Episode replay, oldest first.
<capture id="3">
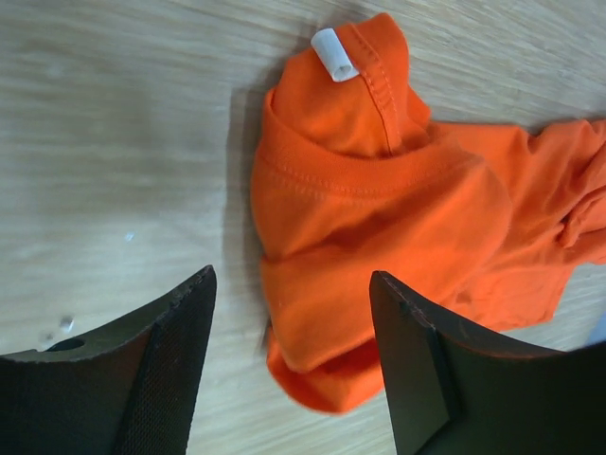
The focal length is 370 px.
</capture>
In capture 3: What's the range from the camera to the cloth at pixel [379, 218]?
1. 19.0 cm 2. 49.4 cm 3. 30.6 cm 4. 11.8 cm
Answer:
1.
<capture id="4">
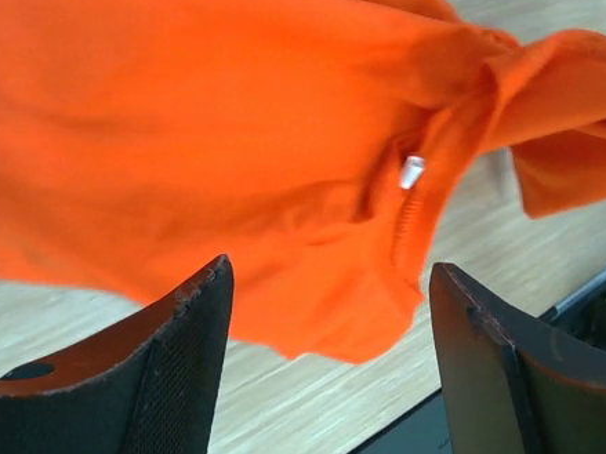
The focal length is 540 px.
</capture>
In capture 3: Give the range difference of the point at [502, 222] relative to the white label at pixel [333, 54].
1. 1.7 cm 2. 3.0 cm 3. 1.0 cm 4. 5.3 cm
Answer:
4.
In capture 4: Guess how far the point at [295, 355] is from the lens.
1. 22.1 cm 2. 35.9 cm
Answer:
2.
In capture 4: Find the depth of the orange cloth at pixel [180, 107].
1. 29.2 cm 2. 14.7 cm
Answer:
1.
